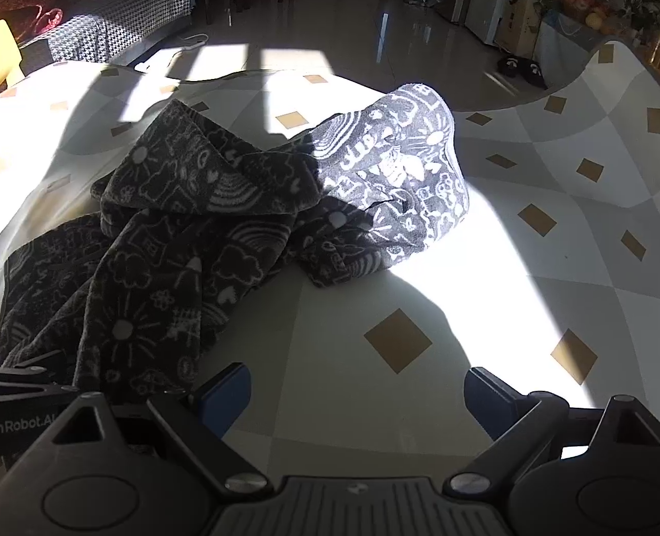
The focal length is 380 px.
Which lies at the greater depth: point (x=537, y=421) or the table @ (x=585, y=243)? -> The table @ (x=585, y=243), I'd say.
Point (x=210, y=215) further away than point (x=364, y=50)? -> nope
How far does point (x=341, y=244) sit from the table @ (x=585, y=243)? -> The distance is about 27.8 cm.
Find the difference in distance from the camera, point (x=379, y=23) versus point (x=341, y=244). -> Point (x=379, y=23) sits 167.5 cm further back.
Not the pixel distance, the real one: how far is point (x=415, y=115) from point (x=379, y=23)? -> I'd say 220.7 cm.
Check whether the distance from the camera to point (x=415, y=115) exceeds 20 cm. -> yep
